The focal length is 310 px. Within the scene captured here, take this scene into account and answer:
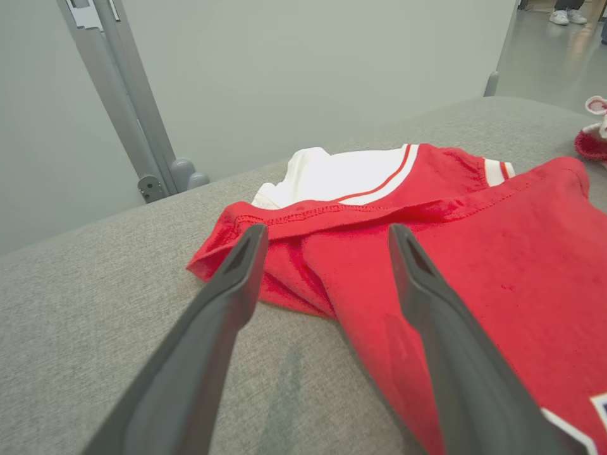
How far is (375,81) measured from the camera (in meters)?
0.684

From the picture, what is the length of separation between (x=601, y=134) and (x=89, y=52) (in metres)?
0.590

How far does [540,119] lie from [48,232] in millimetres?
749

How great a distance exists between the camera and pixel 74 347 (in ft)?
0.536

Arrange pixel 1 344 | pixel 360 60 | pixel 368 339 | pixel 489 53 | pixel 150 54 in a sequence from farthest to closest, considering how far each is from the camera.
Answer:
pixel 489 53, pixel 360 60, pixel 150 54, pixel 1 344, pixel 368 339

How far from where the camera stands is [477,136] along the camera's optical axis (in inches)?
13.17

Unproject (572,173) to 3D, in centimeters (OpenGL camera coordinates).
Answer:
(18.4, 3.7, -19.7)

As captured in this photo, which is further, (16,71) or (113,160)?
(113,160)

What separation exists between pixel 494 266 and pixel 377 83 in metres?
0.647

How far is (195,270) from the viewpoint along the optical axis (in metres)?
0.181

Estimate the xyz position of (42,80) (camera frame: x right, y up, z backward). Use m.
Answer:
(-0.342, 0.192, -0.398)

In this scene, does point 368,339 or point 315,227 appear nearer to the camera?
point 368,339

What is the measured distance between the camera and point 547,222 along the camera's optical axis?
6.40 inches

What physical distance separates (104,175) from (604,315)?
0.608 meters

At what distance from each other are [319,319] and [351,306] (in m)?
0.026

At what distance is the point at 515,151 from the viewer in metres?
0.303

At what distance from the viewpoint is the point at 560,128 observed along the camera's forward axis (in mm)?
350

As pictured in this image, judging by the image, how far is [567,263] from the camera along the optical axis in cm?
14.2

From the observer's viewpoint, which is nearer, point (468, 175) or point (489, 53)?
point (468, 175)

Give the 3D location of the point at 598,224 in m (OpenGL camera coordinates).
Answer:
(0.163, 0.001, -0.159)

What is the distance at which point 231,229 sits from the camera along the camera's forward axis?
0.637ft

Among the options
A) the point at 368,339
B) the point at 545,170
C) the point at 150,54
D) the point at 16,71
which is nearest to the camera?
the point at 368,339

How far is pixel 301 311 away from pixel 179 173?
1.598 ft
